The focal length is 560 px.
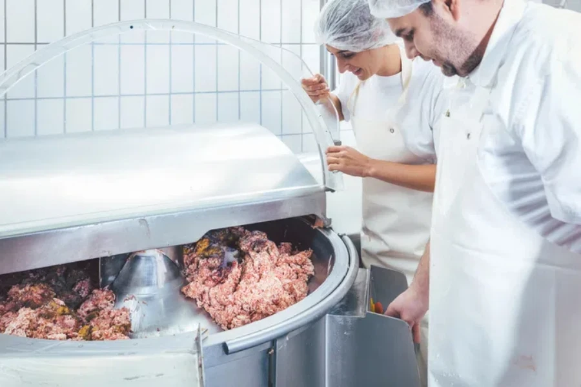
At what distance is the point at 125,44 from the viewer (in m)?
2.13

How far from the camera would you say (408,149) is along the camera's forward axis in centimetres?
175

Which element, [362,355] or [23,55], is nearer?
[362,355]

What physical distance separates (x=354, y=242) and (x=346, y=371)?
103 cm

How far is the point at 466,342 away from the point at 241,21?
66.1 inches

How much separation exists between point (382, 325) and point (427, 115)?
739mm

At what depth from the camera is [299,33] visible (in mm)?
2494

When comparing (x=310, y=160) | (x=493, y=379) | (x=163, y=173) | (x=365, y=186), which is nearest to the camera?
(x=493, y=379)

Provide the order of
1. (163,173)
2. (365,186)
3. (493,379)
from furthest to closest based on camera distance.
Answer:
(365,186)
(163,173)
(493,379)

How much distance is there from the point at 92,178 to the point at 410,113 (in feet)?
3.16

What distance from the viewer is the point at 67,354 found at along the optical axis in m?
0.88

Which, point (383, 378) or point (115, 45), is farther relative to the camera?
point (115, 45)

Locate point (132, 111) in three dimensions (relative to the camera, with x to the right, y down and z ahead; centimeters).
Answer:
(-62, -32, 218)

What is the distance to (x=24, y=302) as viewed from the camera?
1222 millimetres

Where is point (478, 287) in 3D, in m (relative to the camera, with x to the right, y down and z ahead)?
(0.37, 0.19, 1.10)

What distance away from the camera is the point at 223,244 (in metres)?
1.52

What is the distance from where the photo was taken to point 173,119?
2268 millimetres

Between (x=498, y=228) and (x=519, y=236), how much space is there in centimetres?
4

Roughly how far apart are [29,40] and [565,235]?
72.3 inches

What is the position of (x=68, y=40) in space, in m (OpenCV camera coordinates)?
(-0.50, -0.34, 1.25)

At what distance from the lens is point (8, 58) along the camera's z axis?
1.96m

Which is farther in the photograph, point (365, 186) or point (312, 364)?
point (365, 186)

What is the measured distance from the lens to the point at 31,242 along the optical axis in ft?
3.61
